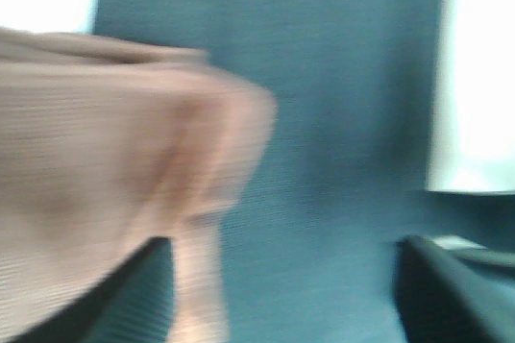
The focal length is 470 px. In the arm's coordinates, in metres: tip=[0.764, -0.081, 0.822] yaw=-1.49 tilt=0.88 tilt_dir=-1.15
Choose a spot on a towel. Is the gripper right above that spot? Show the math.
Towel: pixel (97, 178)
Going straight down, the gripper lands at: (105, 212)
Error right in the picture ≈ -0.003 m
Error up in the picture ≈ 0.013 m
Picture right, in the arm's axes = (cos(yaw), sin(yaw)) = (cos(-1.49), sin(-1.49)) = (0.081, -0.997)
Picture up, in the arm's axes = (-sin(yaw), cos(yaw)) = (0.997, 0.081)
Move = error right · picture right + error up · picture up = -0.003 · (0.081, -0.997) + 0.013 · (0.997, 0.081) = (0.013, 0.004) m
New position = tip + move = (0.764, -0.081) + (0.013, 0.004) = (0.777, -0.077) m
Length of the move = √(0.013² + 0.004²) = 0.014 m
Lined up (within 0.02 m)? 0.014 < 0.02, so yes
